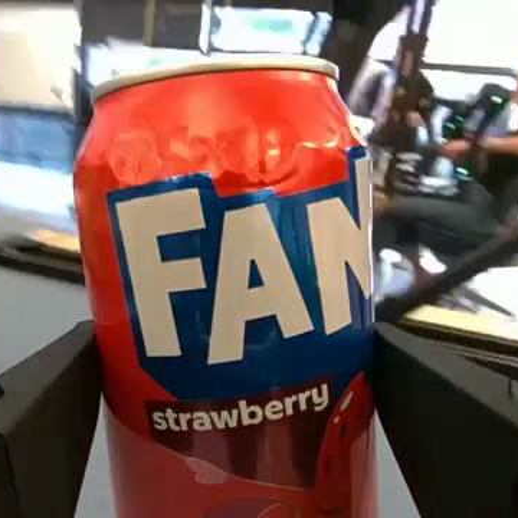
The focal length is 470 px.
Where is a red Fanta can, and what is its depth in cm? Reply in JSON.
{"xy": [222, 180], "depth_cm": 7.7}
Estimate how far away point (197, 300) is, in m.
0.080
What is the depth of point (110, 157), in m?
0.083
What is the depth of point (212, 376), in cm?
8.1
